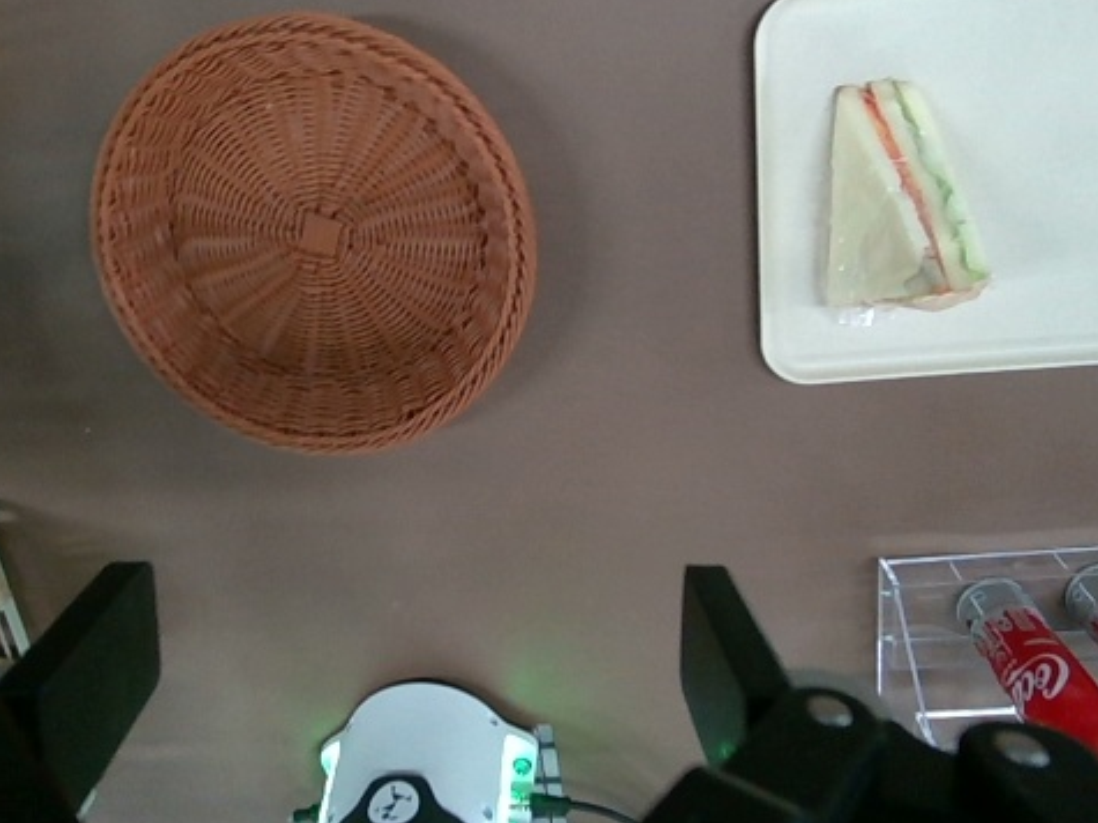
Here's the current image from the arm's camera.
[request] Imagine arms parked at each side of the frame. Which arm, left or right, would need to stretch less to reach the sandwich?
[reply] right
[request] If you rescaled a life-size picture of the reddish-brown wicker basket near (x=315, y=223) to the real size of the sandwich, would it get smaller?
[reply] yes
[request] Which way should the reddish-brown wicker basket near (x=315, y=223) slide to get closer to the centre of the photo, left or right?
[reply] right
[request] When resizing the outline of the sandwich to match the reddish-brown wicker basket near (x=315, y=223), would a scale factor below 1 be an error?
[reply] yes
